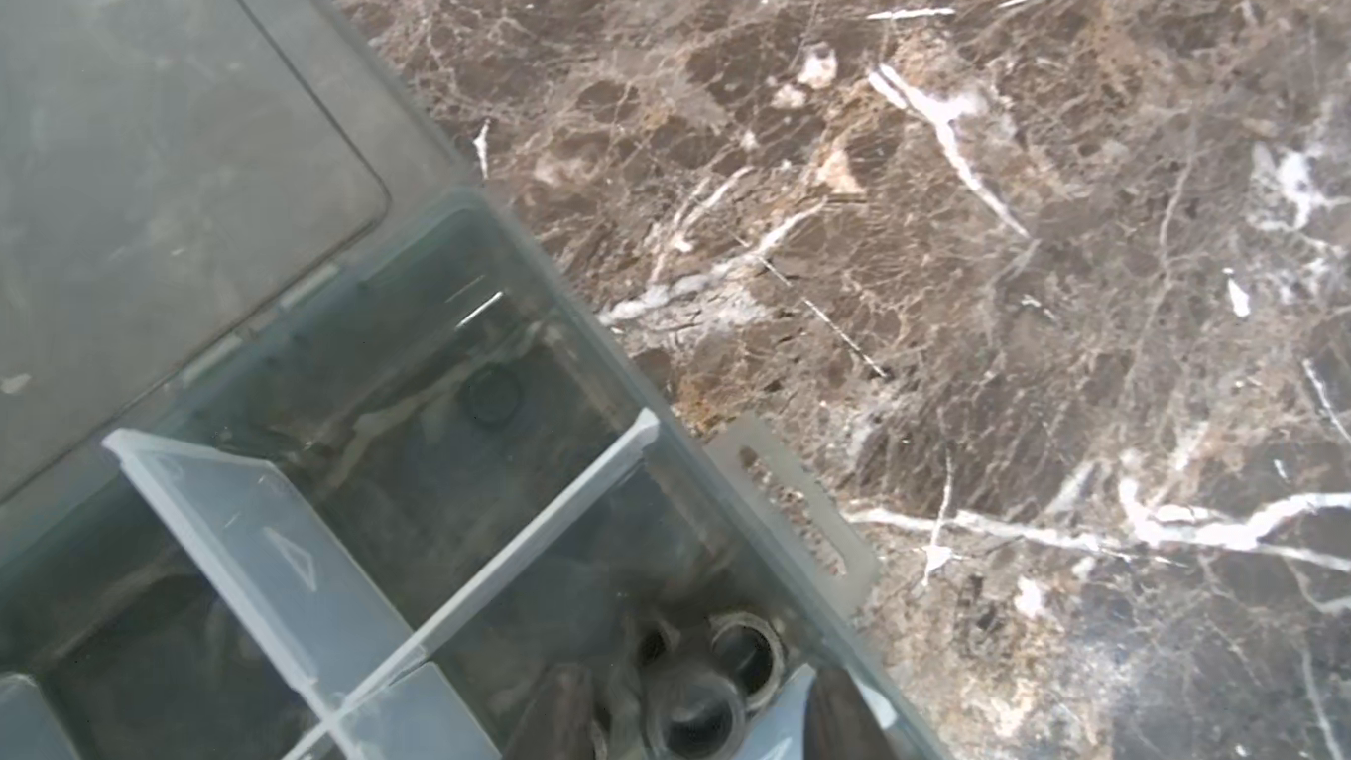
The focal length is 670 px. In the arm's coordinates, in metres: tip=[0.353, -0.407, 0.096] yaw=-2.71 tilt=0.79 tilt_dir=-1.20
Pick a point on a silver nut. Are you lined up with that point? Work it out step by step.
Silver nut: pixel (748, 642)
Spot straight below the gripper: (678, 655)
Gap right in the image ≈ 0.018 m
Gap up in the image ≈ 0.001 m
Image right, in the arm's axes = (cos(yaw), sin(yaw)) = (cos(-2.71), sin(-2.71)) = (-0.908, -0.418)
Image up, in the arm's axes = (-sin(yaw), cos(yaw)) = (0.418, -0.908)
Move = gap right * image right + gap up * image up = 0.018 * (-0.908, -0.418) + 0.001 * (0.418, -0.908) = (-0.016, -0.008) m
Goal = tip + move = (0.353, -0.407) + (-0.016, -0.008) = (0.337, -0.415) m
Distance to move = sqrt((-0.016)^2 + (-0.008)^2) = 0.018 m
Lined up (within 0.02 m)? 0.018 < 0.02, so yes
